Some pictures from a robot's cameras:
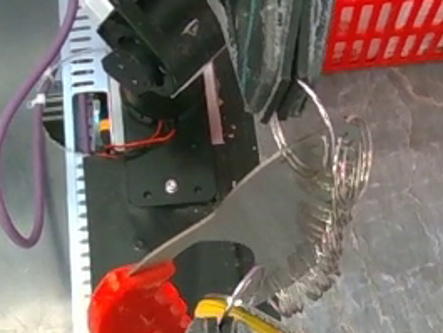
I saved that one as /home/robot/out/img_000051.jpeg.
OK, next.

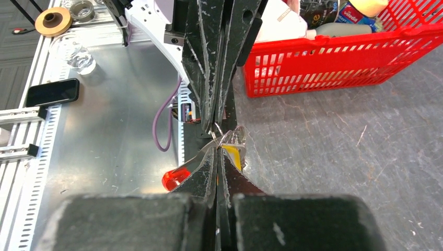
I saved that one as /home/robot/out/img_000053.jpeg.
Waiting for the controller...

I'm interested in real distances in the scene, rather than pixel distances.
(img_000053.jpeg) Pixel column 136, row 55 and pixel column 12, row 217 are 52.0 centimetres apart.
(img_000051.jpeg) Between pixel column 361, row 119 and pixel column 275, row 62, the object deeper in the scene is pixel column 361, row 119.
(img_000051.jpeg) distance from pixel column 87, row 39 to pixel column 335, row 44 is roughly 21.3 centimetres
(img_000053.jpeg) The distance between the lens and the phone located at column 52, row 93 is 64.3 centimetres.
